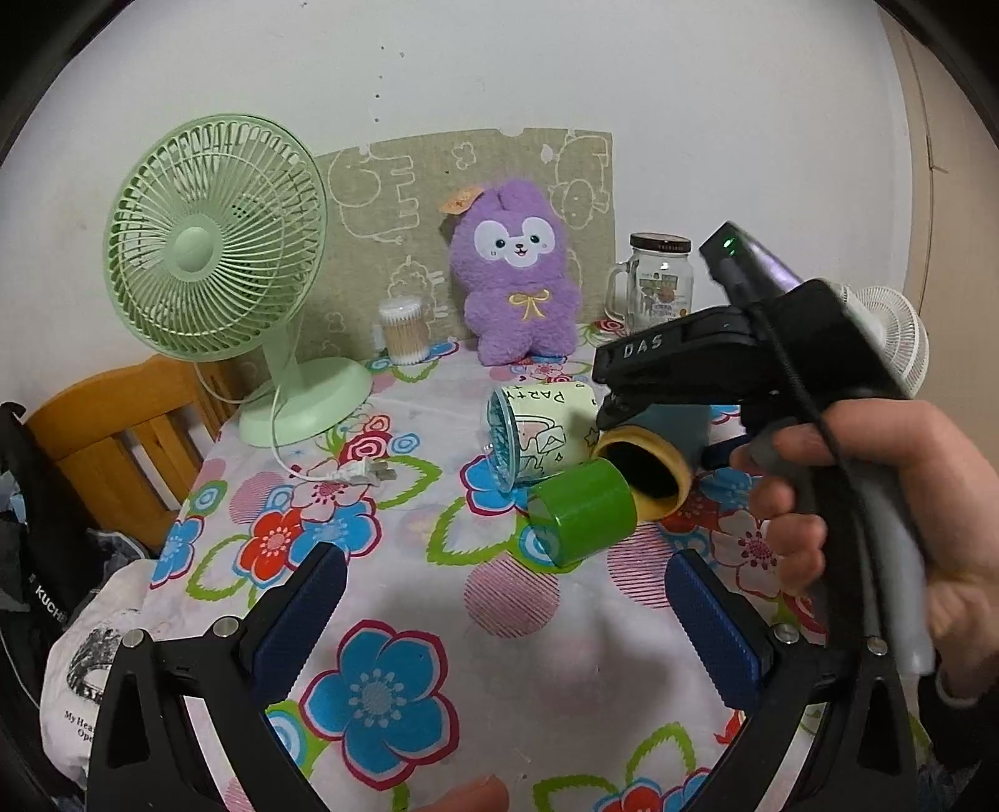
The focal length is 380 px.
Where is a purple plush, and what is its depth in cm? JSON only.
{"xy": [507, 246], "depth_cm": 38.3}
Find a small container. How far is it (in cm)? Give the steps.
Position in the image: (404, 325)
Edge pixels: (383, 335), (427, 325)
Size in the image = √((427 − 383)² + (335 − 325)²) = 45 px
Physical size ≈ 5.5 cm
Depth = focal length × physical size / size in the image = 380 × 5.5 / 45 = 46.4 cm
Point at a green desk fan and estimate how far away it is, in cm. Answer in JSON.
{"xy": [216, 223], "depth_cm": 19.1}
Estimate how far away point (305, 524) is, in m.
0.258
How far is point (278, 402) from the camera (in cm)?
37.0
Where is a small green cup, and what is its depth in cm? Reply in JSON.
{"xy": [580, 511], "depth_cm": 19.1}
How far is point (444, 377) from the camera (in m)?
0.427
